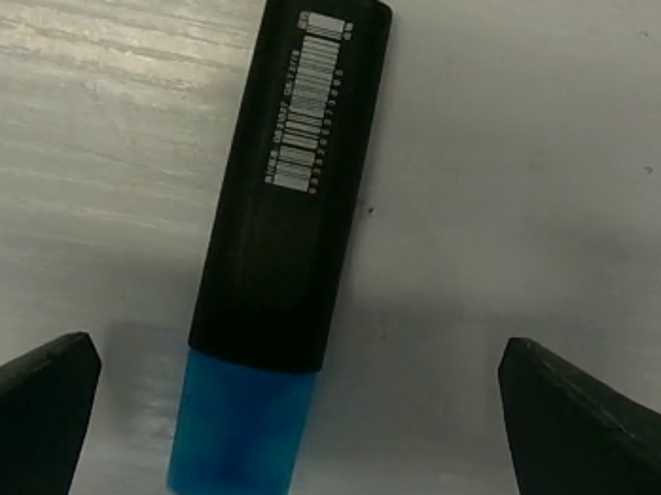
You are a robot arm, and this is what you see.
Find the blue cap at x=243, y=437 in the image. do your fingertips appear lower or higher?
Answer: higher
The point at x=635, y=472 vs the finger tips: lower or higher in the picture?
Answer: lower
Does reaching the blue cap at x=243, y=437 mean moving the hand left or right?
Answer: left
